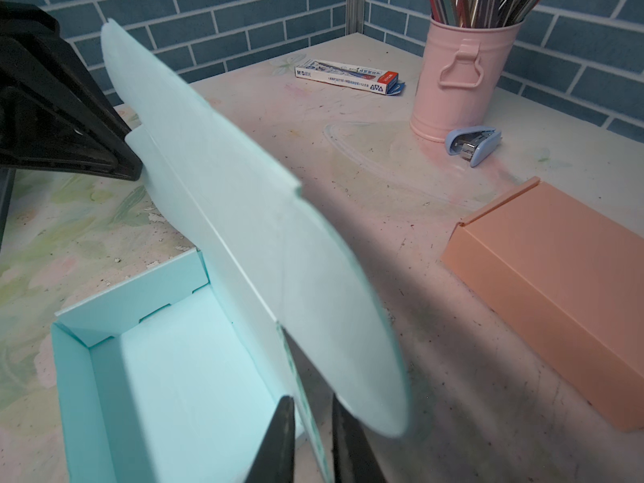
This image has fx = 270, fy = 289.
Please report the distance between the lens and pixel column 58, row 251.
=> 28.2cm
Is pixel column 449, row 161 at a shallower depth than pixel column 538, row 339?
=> no
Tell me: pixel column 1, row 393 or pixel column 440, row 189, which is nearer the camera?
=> pixel column 1, row 393
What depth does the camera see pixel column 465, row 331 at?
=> 21.7cm
